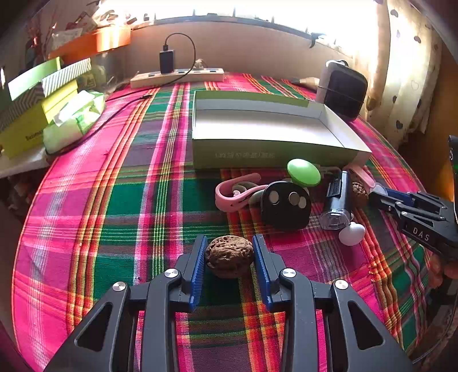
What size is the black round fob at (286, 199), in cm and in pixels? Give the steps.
Actual size ≈ 4.0 cm
Edges: (286, 181), (286, 230)
Size in pixels = 230 - 181 = 49 px
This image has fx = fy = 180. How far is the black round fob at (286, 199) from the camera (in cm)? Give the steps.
Depth = focal length · actual size / size in pixels = 180 · 4.0 / 49 = 14.7 cm
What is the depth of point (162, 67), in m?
0.354
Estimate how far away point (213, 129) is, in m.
0.225
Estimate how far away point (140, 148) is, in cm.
19.3
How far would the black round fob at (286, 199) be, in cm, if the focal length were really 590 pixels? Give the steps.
Depth = focal length · actual size / size in pixels = 590 · 4.0 / 49 = 48.2 cm
